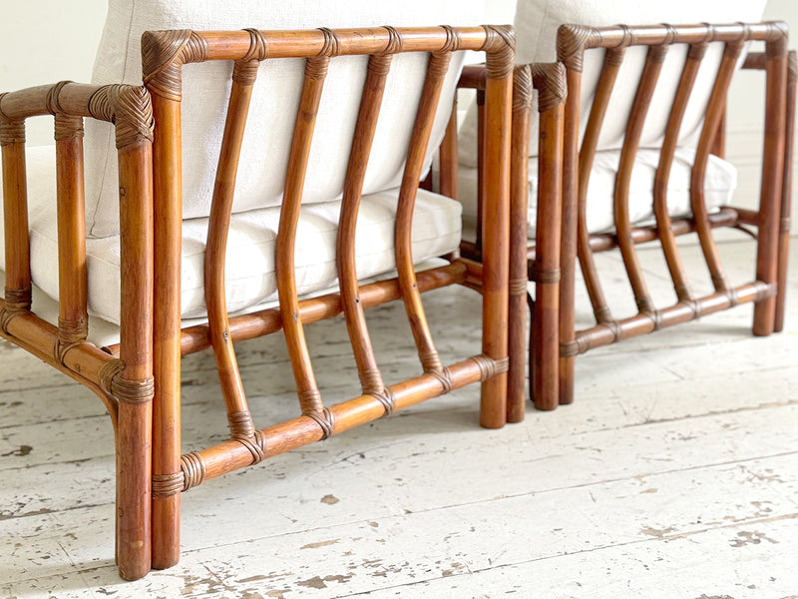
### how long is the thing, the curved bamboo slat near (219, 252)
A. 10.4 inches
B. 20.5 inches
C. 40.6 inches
B

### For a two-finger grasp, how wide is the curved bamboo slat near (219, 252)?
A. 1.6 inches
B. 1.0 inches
B

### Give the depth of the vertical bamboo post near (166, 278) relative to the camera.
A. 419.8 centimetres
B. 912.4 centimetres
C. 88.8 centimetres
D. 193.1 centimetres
D

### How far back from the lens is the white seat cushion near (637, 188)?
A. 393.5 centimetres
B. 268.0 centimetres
B

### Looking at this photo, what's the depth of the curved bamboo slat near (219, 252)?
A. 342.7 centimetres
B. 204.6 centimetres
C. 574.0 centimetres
B

